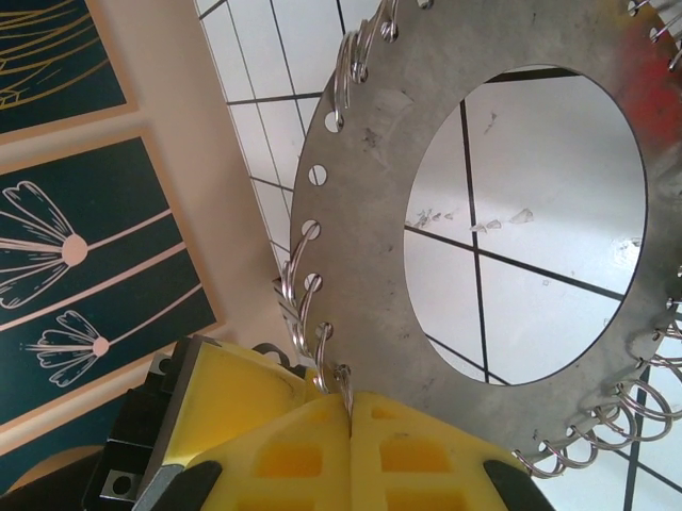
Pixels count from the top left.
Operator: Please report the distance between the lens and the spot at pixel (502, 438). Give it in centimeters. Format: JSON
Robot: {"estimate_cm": 12.6}
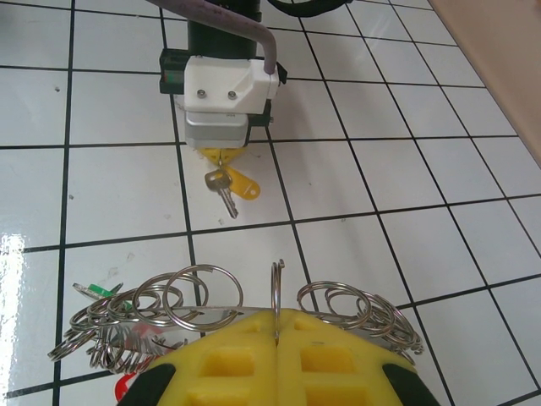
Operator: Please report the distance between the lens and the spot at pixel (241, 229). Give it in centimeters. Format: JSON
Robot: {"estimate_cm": 31.1}
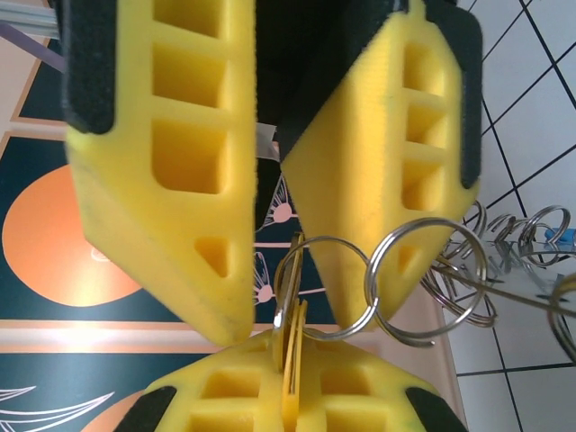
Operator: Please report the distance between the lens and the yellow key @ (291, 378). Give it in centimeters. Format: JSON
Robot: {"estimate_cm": 6.2}
